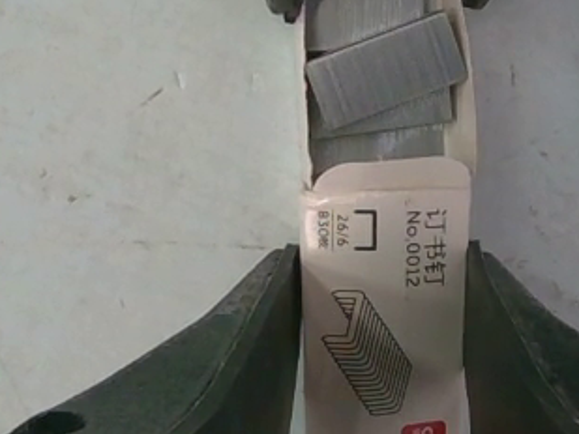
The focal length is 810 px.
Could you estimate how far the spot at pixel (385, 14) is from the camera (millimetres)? Around 133 mm.
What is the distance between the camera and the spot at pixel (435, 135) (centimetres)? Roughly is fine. About 14 cm from the camera.
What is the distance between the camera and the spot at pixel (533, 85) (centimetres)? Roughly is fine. Approximately 15 cm.
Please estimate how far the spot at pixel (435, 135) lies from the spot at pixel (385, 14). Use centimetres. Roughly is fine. Around 2 cm, point to point.
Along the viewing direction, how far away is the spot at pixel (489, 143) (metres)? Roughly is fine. It's roughly 0.16 m from the lens.
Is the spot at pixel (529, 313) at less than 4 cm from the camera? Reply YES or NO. NO
